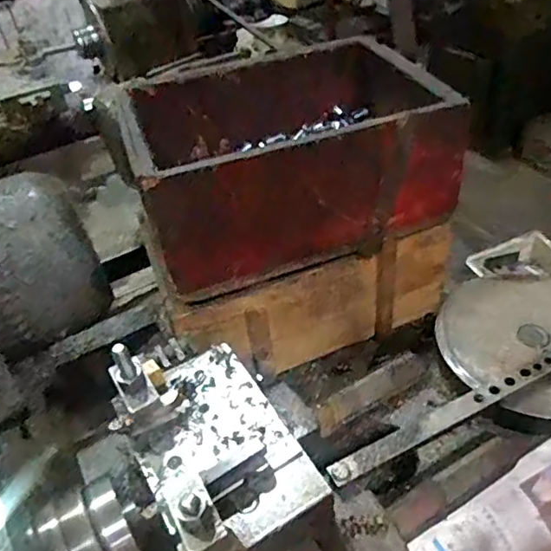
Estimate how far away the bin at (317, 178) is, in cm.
68.0
